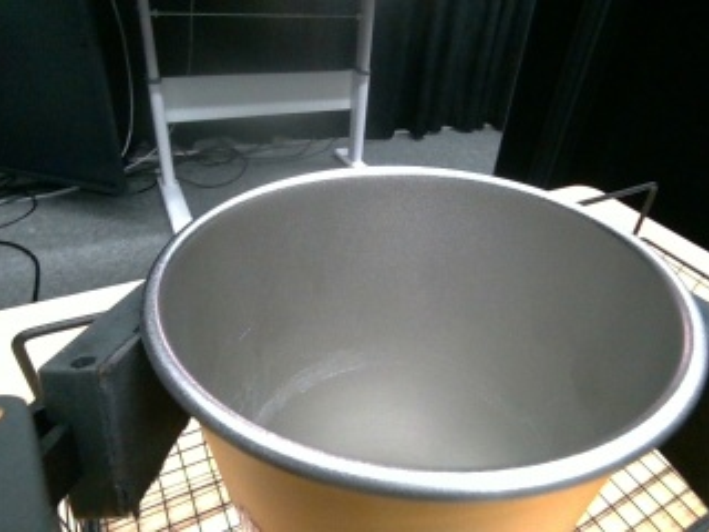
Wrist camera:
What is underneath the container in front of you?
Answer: A dark wire grid
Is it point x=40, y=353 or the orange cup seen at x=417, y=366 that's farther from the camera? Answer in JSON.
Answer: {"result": "point x=40, y=353"}
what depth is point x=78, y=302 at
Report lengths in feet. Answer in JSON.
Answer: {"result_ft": 1.1}
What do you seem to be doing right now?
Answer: Gripping a round, open container
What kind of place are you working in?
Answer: It looks like an indoor room with a grey floor, dark curtains and loose cables.
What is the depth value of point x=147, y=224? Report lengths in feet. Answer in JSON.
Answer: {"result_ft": 5.0}
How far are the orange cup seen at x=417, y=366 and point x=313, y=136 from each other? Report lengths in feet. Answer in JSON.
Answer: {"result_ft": 7.2}
